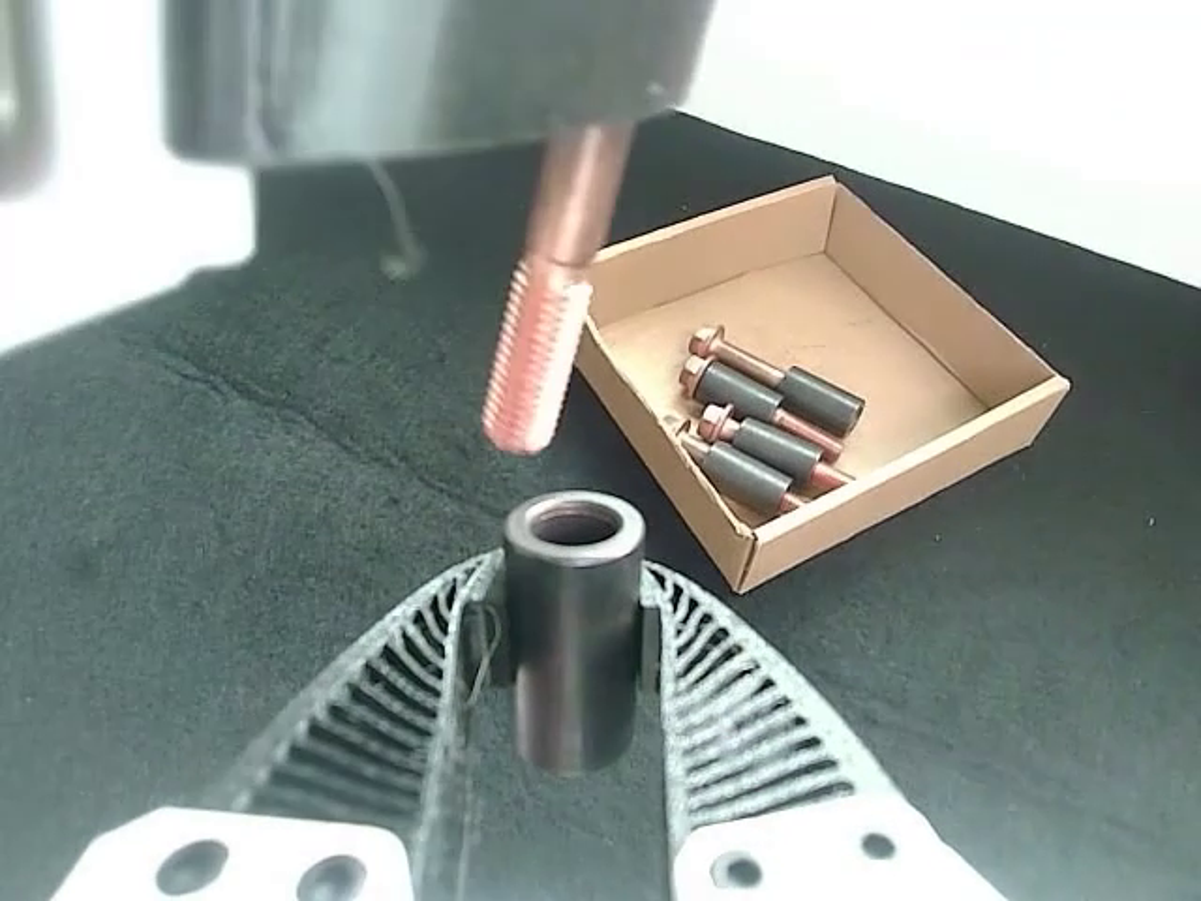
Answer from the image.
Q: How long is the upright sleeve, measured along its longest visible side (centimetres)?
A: about 4.4 cm
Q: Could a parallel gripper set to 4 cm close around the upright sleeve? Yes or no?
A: yes
